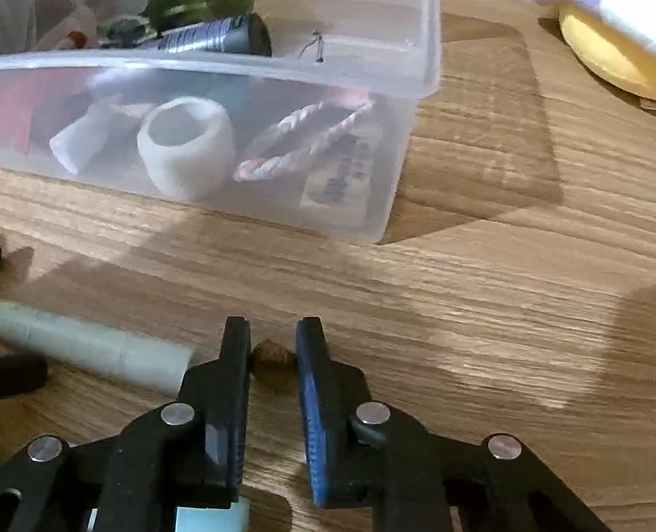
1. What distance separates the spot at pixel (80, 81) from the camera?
11.1 centimeters.
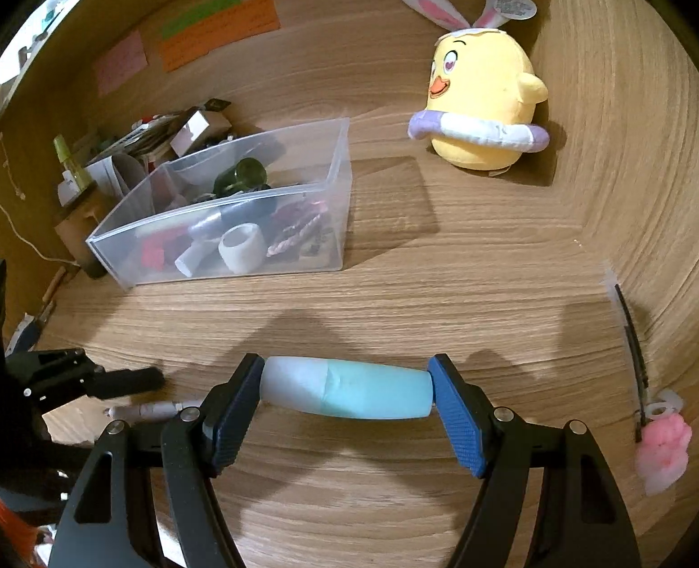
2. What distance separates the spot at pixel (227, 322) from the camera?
18.7 centimeters.
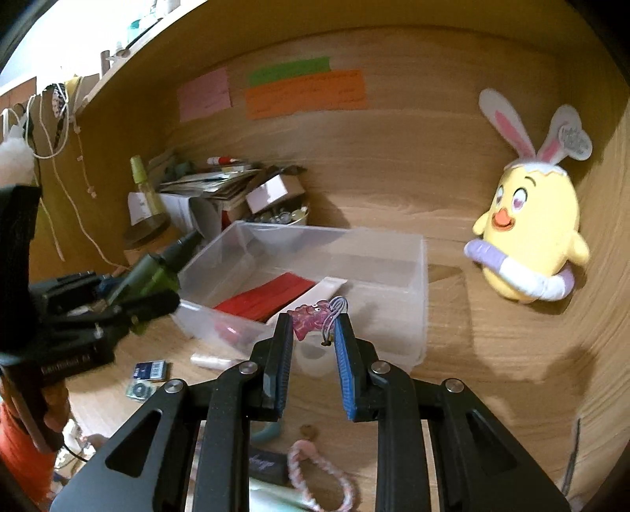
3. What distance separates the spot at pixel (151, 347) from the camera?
25.7 centimeters.
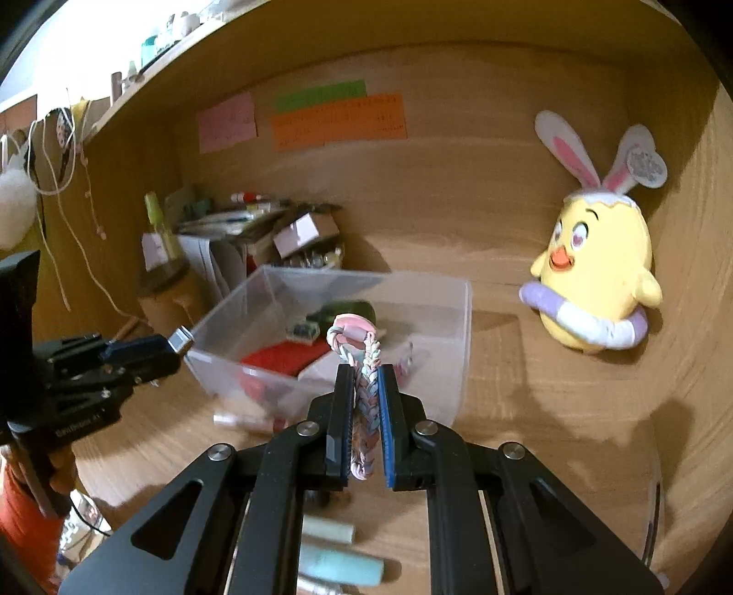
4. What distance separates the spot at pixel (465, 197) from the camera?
34.2 centimeters.
